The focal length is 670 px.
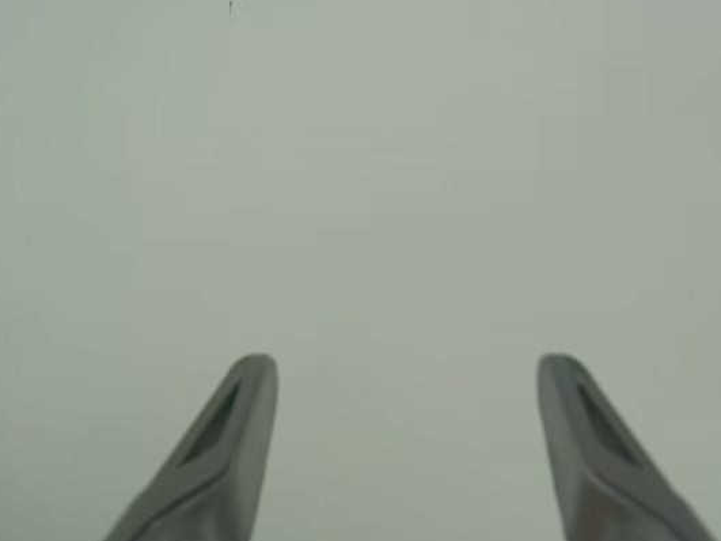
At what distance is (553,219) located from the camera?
1.913 feet

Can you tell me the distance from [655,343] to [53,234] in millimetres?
587

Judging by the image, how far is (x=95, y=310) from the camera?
26.74 inches

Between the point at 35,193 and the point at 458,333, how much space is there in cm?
44.4

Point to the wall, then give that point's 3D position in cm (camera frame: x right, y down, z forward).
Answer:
[405, 127], at (4.2, -12.8, 61.2)

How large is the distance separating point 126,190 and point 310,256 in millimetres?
195

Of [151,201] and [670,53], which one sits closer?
[670,53]

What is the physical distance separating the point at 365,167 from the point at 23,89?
1.170 ft

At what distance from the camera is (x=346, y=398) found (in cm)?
62.4

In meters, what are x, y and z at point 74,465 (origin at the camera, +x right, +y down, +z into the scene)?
(-0.296, 0.202, 0.686)

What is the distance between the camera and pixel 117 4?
67.2 centimetres

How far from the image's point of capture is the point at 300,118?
0.63 meters

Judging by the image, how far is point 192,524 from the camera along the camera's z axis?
0.258 feet

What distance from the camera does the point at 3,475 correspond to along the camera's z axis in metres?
0.70

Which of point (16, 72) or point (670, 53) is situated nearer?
point (670, 53)

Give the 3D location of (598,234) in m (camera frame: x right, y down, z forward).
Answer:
(0.209, -0.032, 0.574)

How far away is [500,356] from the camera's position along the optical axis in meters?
0.59
